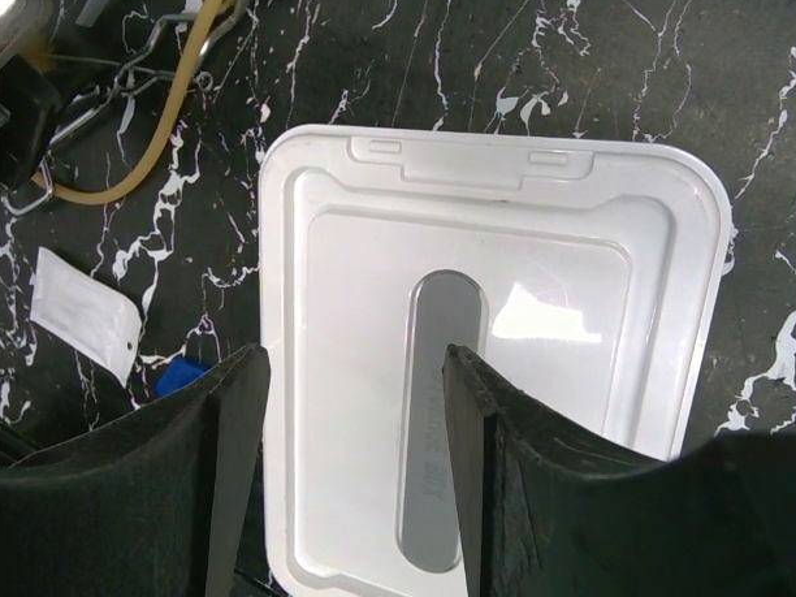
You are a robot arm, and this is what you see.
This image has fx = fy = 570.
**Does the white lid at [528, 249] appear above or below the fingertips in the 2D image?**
In the 2D image, the white lid at [528, 249] is above the fingertips.

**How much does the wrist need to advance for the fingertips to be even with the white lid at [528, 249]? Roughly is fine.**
Close to 0.09 metres.

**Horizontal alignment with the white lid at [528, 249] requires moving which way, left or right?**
Right, judging by the image.

